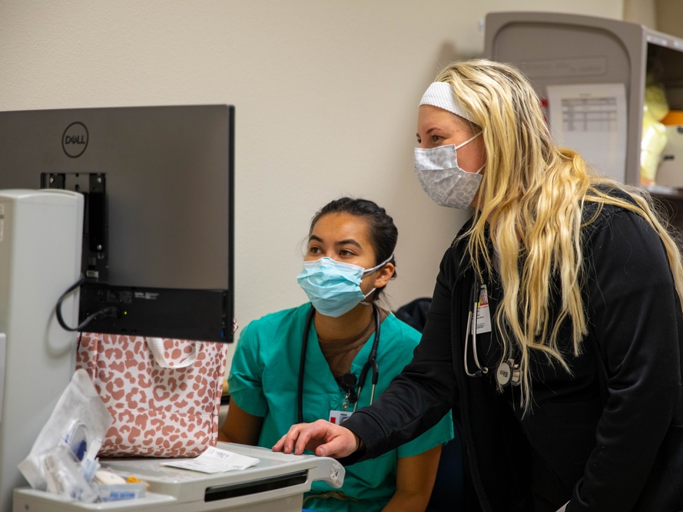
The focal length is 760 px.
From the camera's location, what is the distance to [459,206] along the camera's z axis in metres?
1.70

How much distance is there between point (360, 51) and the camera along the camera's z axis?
8.92 ft

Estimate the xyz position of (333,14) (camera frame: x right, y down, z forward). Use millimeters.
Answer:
(-29, -834, 2620)

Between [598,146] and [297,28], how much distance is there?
124 centimetres

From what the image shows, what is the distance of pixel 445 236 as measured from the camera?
307cm

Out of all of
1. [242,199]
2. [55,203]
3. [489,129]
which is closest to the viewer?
[55,203]

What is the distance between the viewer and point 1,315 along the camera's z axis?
3.76 feet

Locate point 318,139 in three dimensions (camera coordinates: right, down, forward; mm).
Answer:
(-79, -399, 2599)

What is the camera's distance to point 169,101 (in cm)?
219

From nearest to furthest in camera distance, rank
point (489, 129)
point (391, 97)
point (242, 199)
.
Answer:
point (489, 129) < point (242, 199) < point (391, 97)

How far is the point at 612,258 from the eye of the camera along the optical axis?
141 centimetres

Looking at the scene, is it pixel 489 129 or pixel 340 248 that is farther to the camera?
pixel 340 248

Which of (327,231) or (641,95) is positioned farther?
(641,95)

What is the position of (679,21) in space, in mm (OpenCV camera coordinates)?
(1700, -1178, 3796)

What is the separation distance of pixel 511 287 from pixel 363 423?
1.39 ft

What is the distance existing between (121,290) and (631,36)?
7.61 feet

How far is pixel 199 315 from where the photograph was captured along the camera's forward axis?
1.22 metres

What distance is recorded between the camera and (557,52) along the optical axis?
2960 millimetres

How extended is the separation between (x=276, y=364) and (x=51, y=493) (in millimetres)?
947

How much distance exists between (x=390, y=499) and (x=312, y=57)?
1462 mm

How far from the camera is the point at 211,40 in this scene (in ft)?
7.45

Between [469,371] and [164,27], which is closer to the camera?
[469,371]

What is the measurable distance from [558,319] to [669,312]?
0.65ft
